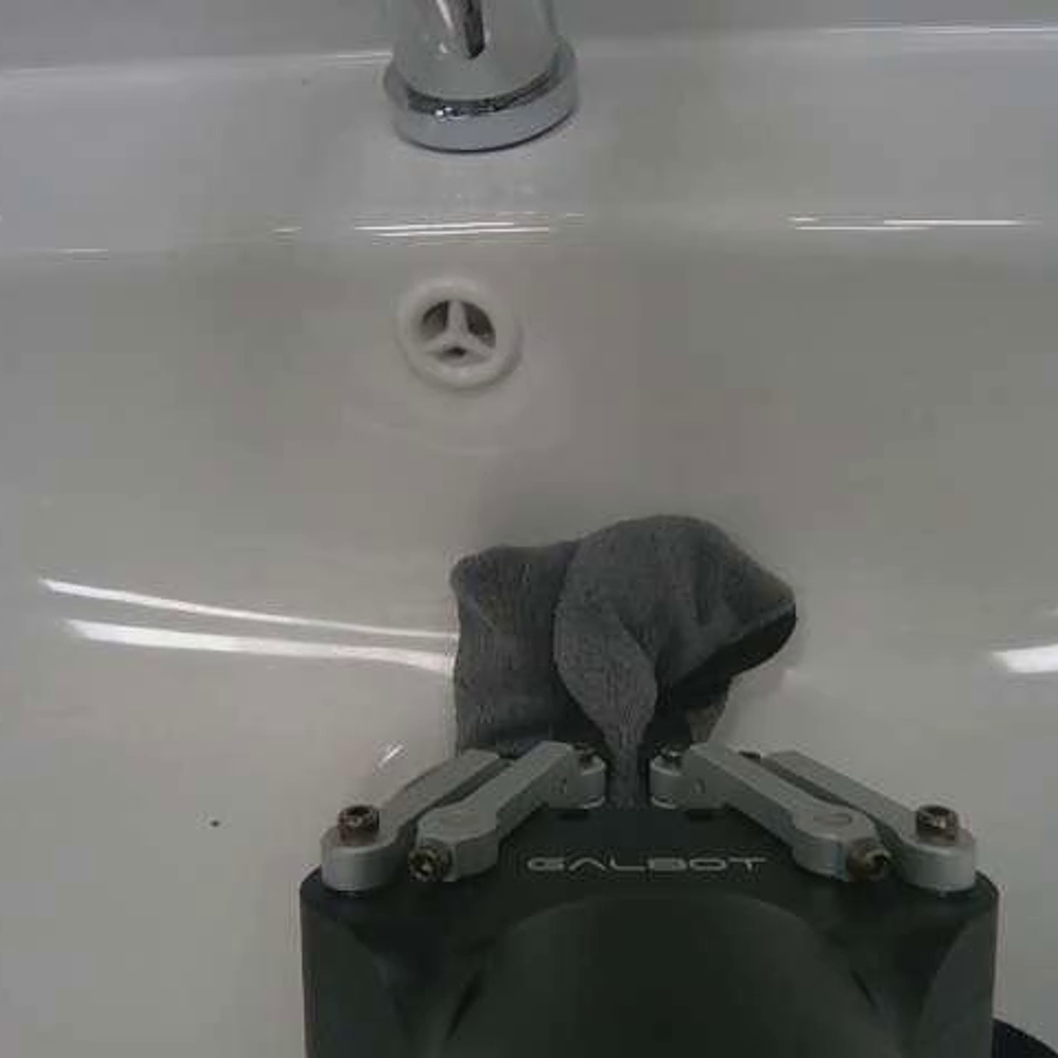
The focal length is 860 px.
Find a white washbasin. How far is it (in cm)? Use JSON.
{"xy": [909, 303], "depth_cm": 19.0}
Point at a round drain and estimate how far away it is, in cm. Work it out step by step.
Location: (459, 336)
Endpoints: (400, 335), (519, 335)
Apparent size = 519 - 400 = 119 px
Physical size ~ 2.8 cm
Distance = focal length * physical size / apparent size = 860 * 2.8 / 119 = 20.2 cm
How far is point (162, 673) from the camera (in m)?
0.249
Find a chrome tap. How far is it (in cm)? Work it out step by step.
Location: (479, 78)
Endpoints: (386, 76), (574, 76)
Apparent size = 574 - 386 = 188 px
Physical size ~ 4.7 cm
Distance = focal length * physical size / apparent size = 860 * 4.7 / 188 = 21.5 cm
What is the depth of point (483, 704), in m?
0.192
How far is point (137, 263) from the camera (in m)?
0.200
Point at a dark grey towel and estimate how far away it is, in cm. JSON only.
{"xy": [611, 640], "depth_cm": 18.6}
